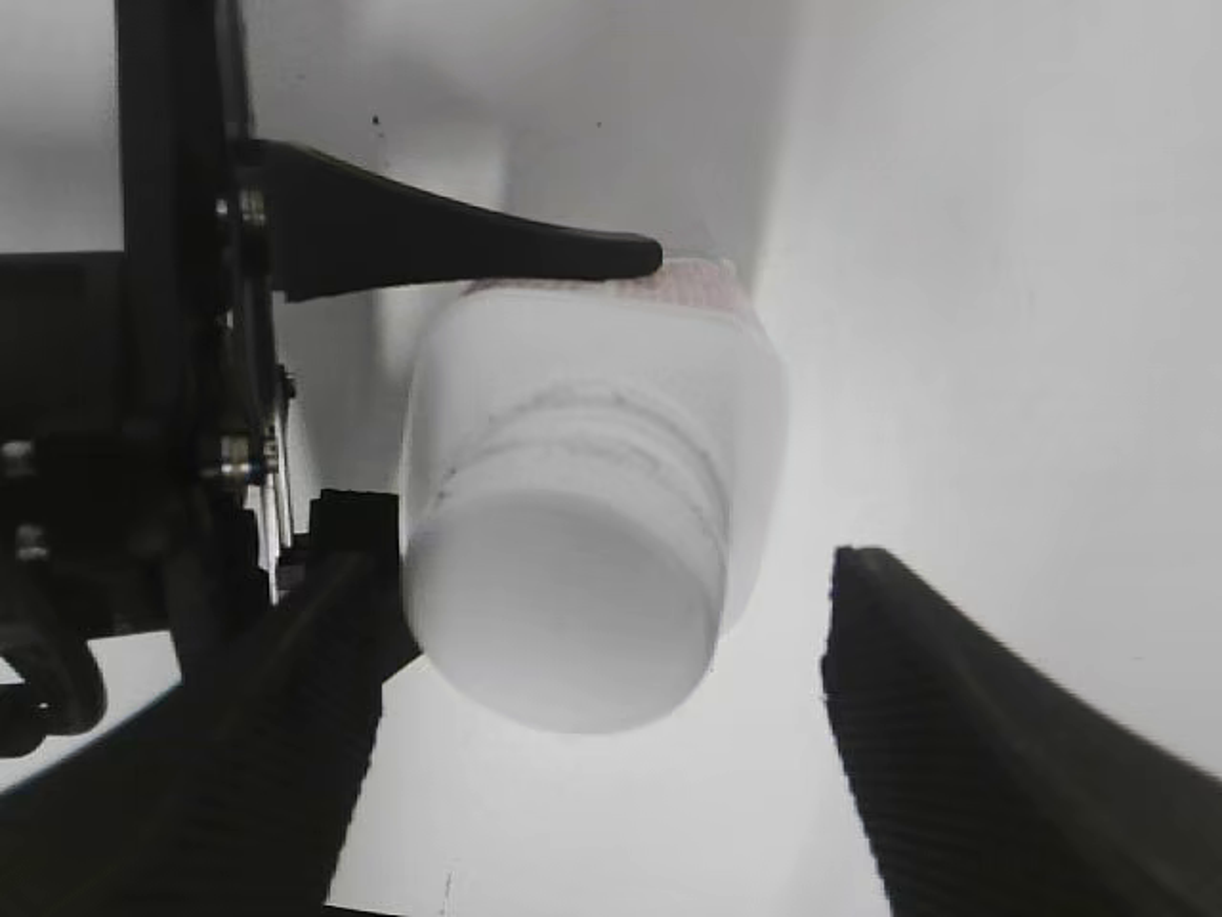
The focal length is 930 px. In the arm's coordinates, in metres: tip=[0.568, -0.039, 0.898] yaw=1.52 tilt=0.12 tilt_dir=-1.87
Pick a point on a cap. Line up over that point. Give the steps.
Cap: pixel (564, 612)
Where the gripper would land: (606, 620)
Error right in the picture ≈ -0.004 m
Error up in the picture ≈ 0.005 m
Picture right, in the arm's axes = (cos(yaw), sin(yaw)) = (cos(1.52), sin(1.52)) = (0.051, 0.999)
Picture up, in the arm's axes = (-sin(yaw), cos(yaw)) = (-0.999, 0.051)
Move = error right × picture right + error up × picture up = -0.004 × (0.051, 0.999) + 0.005 × (-0.999, 0.051) = (-0.005, -0.004) m
Goal = tip + move = (0.568, -0.039) + (-0.005, -0.004) = (0.563, -0.043) m
Length of the move = √((-0.005)² + (-0.004)²) = 0.006 m
Lined up before moving (within 0.02 m)? 0.006 < 0.02, so yes
